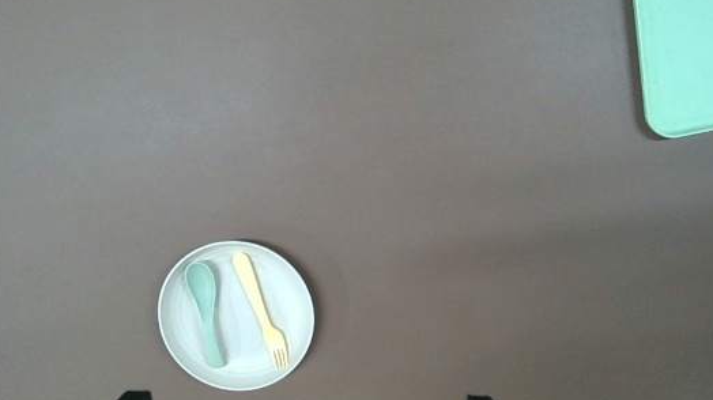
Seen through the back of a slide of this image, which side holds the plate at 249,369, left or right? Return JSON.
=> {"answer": "right"}
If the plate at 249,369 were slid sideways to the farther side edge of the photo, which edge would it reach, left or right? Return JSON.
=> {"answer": "right"}
